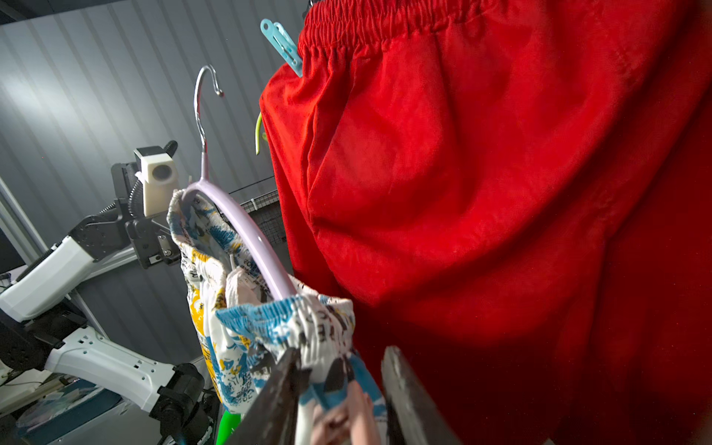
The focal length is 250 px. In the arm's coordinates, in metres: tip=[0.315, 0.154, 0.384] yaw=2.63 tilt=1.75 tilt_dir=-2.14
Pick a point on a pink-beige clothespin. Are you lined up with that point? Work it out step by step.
Pink-beige clothespin: pixel (358, 408)
Where the gripper would land if lowered straight down: (346, 360)
Gap right in the picture ≈ 0.004 m
Gap up in the picture ≈ -0.019 m
Picture right, in the arm's axes = (cos(yaw), sin(yaw)) = (cos(2.63), sin(2.63)) = (-0.872, 0.490)
Picture up, in the arm's axes = (-sin(yaw), cos(yaw)) = (-0.490, -0.872)
Move = gap right * picture right + gap up * picture up = 0.004 * (-0.872, 0.490) + (-0.019) * (-0.490, -0.872) = (0.006, 0.019) m
Target = tip + move = (0.315, 0.154) + (0.006, 0.019) = (0.321, 0.173) m
Length of the move = sqrt(0.006^2 + 0.019^2) = 0.01992 m
Lined up (within 0.02 m)? 0.01992 < 0.02, so yes
